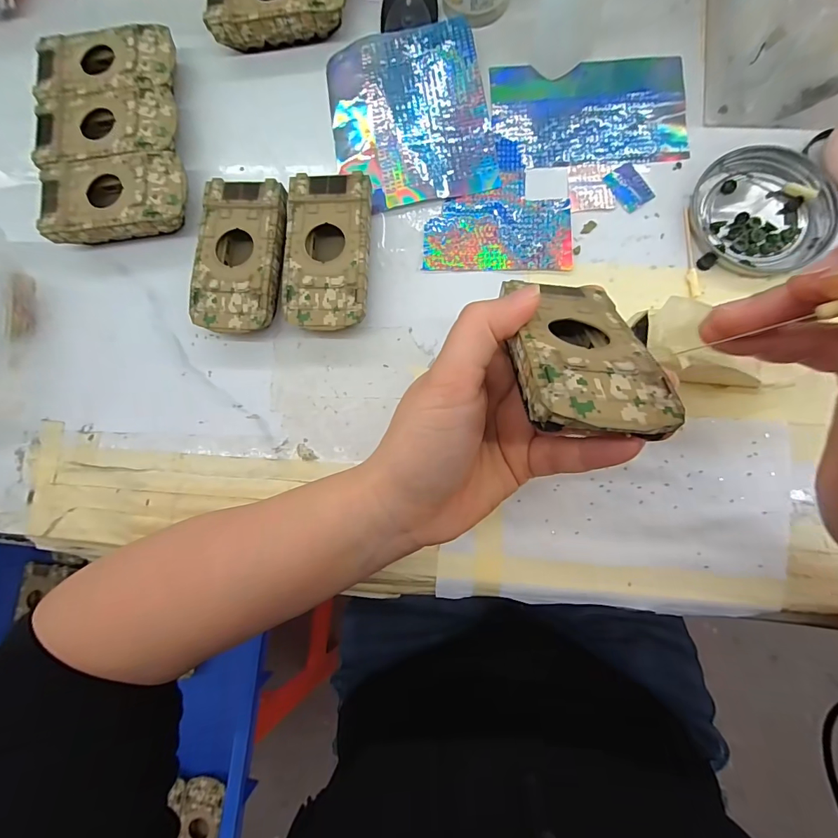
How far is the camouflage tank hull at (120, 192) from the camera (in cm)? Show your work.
Edge pixels: (39, 208), (187, 189)
True size ≈ 10.1 cm
Size in pixels = √((187 - 39)² + (208 - 189)²) = 149 px
Focal length ≈ 420 px
Distance = focal length × true size / size in pixels = 420 × 10.1 / 149 = 28.5 cm
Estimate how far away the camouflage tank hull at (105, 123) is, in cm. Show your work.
Edge pixels: (36, 134), (177, 113)
True size ≈ 10.0 cm
Size in pixels = √((177 - 36)² + (134 - 113)²) = 143 px
Distance = focal length × true size / size in pixels = 420 × 10.0 / 143 = 29.4 cm
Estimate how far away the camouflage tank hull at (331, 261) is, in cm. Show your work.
Edge pixels: (330, 175), (322, 331)
True size ≈ 9.9 cm
Size in pixels = √((330 - 322)² + (331 - 175)²) = 156 px
Distance = focal length × true size / size in pixels = 420 × 9.9 / 156 = 26.7 cm
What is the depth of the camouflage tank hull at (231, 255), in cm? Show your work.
Edge pixels: (247, 181), (228, 333)
True size ≈ 9.9 cm
Size in pixels = √((247 - 228)² + (333 - 181)²) = 153 px
Distance = focal length × true size / size in pixels = 420 × 9.9 / 153 = 27.2 cm
